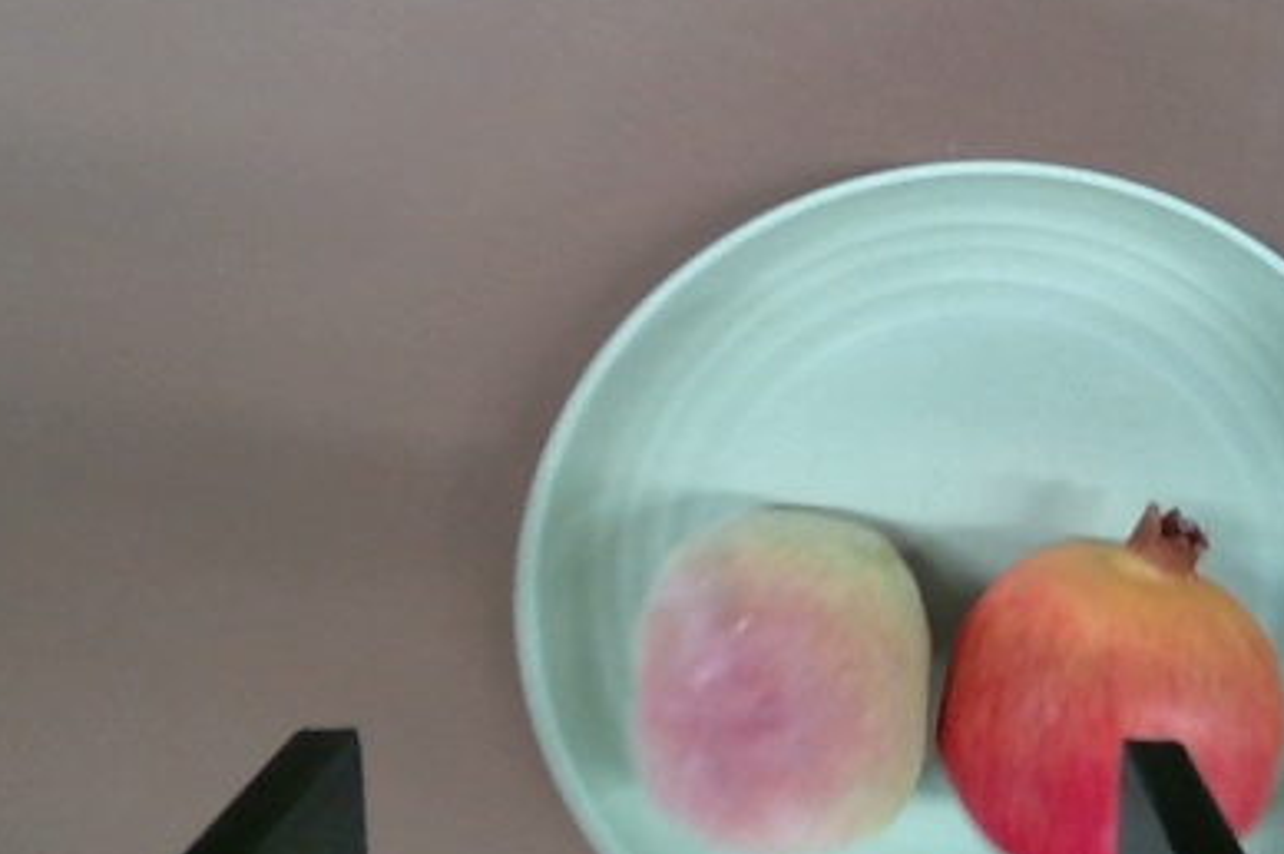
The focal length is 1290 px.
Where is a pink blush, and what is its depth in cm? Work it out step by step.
Position in the image: (779, 680)
Edges: (745, 845), (755, 590)
Apparent span = √((755 − 745)² + (845 − 590)²) = 255 px
Physical span ≈ 5.7 cm
Depth = focal length × physical span ÷ apparent span = 1290 × 5.7 ÷ 255 = 28.8 cm
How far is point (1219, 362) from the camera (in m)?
0.312
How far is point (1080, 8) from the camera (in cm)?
31.1
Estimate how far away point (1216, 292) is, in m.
0.304
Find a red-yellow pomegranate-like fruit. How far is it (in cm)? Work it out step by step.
Position in the image: (1110, 706)
Edges: (953, 787), (1261, 633)
Apparent span = √((1261 − 953)² + (787 − 633)²) = 344 px
Physical span ≈ 7.6 cm
Depth = focal length × physical span ÷ apparent span = 1290 × 7.6 ÷ 344 = 28.5 cm
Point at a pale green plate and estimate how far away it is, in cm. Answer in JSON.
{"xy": [991, 296], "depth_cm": 31.5}
